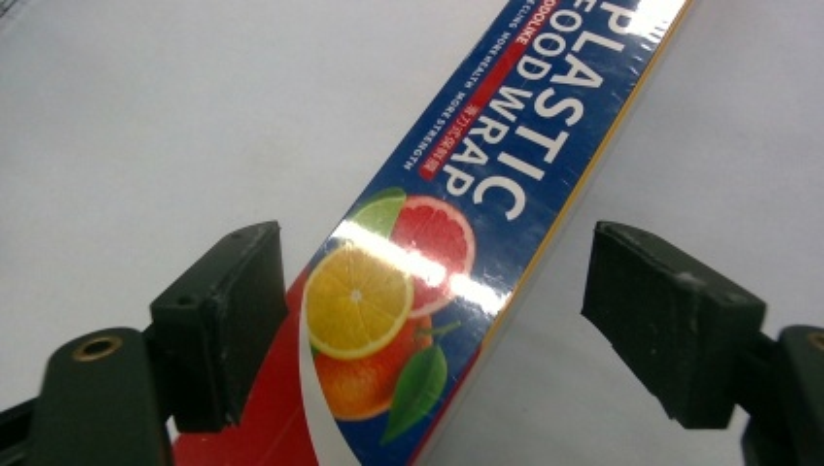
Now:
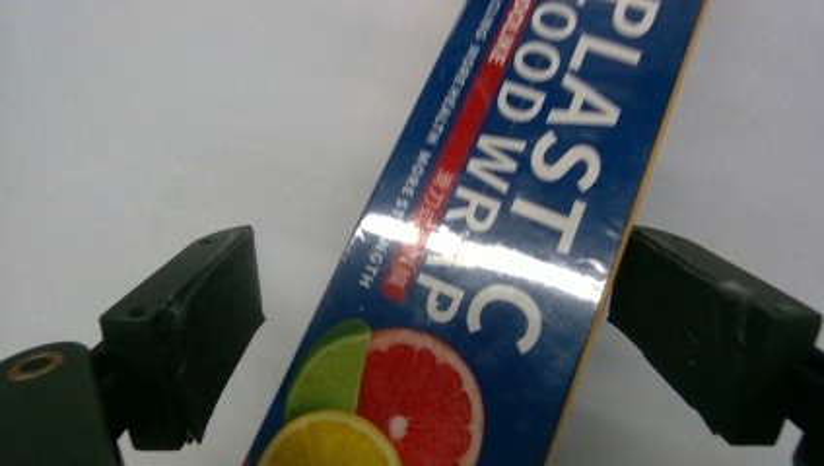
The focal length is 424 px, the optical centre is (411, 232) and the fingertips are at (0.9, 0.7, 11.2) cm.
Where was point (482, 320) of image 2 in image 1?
[484, 196]
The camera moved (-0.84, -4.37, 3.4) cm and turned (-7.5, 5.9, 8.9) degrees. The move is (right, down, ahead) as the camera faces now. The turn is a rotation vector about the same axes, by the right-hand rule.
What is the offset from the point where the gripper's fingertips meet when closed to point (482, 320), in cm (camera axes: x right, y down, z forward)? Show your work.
Match in image 1: (484, 196)
Lens distortion: small
With the camera's turn undone = (484, 196) rotated by (7.5, -5.9, -8.9) degrees = (430, 132)
Parallax in y = 132 - 320 = -188 px
Pixels from centre = 132 - 232 = -100 px
Depth = (focal length * move down - pixels from centre * move ahead) / parallax = (424 * (-4.37) - (-100) * 3.4) / (-188) = (-1852.88 - (-340)) / (-188) = -1512.88 / (-188) = 8.0 cm
Right of the camera = (x - centre x) * depth / focal length = (482 - 411) * 8.0 / 424 = 1.3 cm
Down from the camera = (y - centre y) * depth / focal length = (320 - 232) * 8.0 / 424 = 1.7 cm
From the fingertips = (right, down, depth) - fingertips = (1.3, 1.7, 8.0) - (0.9, 0.7, 11.2) = (0.4, 1.0, -3.2) cm
Would the fingertips close on that exact spot? maybe
